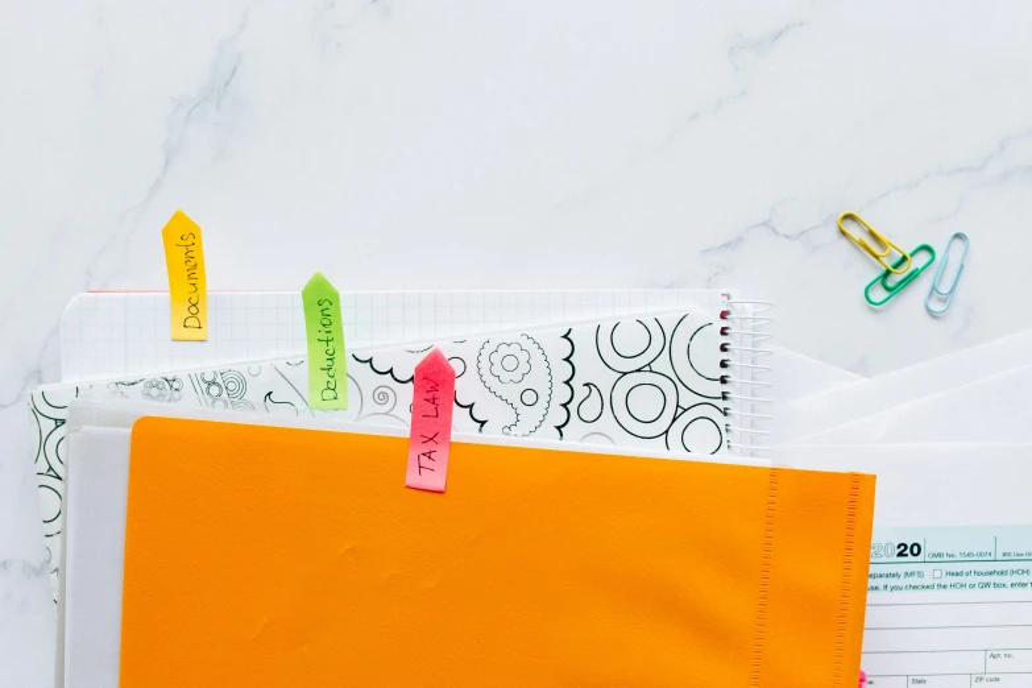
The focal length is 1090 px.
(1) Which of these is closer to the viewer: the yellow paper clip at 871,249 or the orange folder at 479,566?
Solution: The orange folder
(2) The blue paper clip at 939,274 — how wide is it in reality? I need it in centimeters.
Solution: 0.7 cm
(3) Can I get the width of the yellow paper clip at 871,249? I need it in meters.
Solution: 0.008 m
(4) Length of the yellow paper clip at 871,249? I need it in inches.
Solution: 1.2 in
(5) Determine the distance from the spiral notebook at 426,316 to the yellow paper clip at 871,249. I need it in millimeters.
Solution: 151 mm
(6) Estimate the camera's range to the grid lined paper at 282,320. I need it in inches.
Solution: 13.8 in
